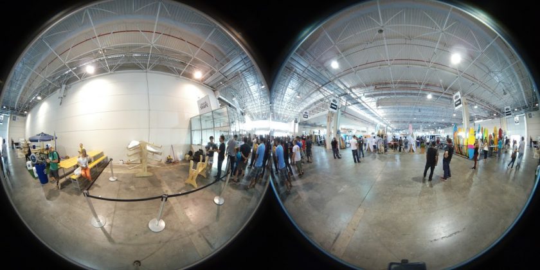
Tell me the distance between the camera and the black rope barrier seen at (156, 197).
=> 4.34 metres
